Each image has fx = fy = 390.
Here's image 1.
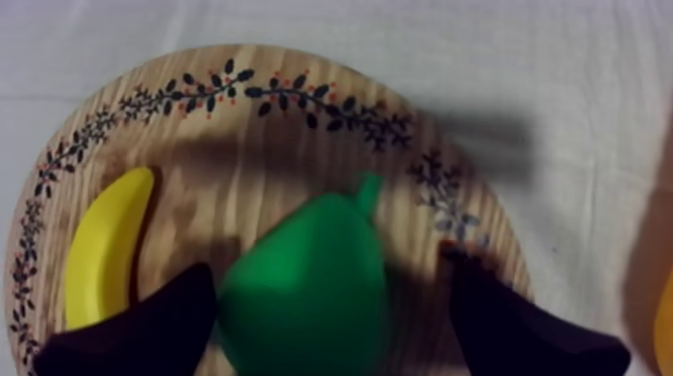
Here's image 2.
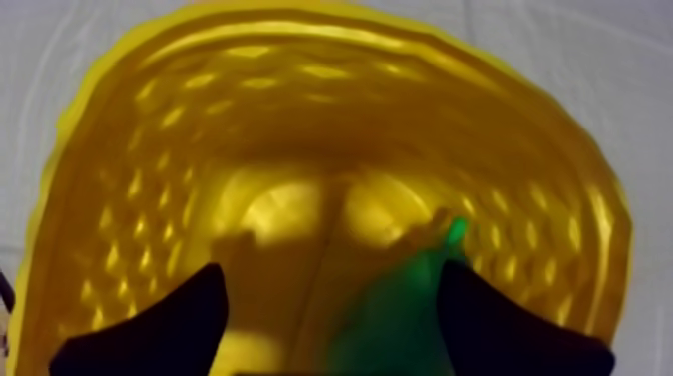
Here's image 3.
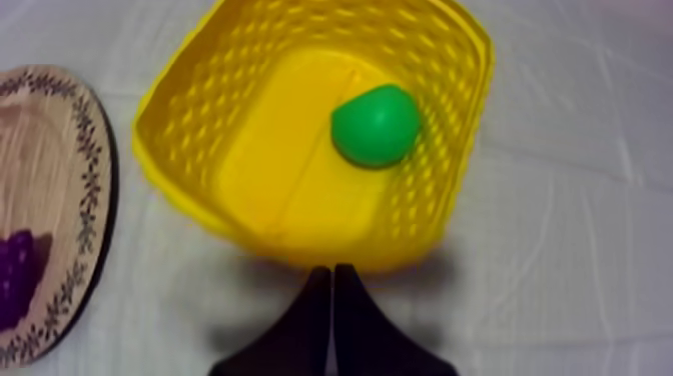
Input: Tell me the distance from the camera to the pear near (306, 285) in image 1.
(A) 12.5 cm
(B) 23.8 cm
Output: (A) 12.5 cm
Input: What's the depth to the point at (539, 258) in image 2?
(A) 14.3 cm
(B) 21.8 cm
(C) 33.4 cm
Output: (A) 14.3 cm
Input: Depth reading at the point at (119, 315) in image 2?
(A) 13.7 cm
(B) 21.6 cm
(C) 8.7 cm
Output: (A) 13.7 cm
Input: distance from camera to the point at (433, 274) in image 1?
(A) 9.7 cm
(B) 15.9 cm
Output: (B) 15.9 cm
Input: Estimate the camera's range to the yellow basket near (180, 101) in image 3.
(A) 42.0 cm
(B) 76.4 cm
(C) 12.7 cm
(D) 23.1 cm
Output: (D) 23.1 cm
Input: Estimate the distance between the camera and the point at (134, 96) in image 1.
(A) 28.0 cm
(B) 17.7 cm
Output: (B) 17.7 cm
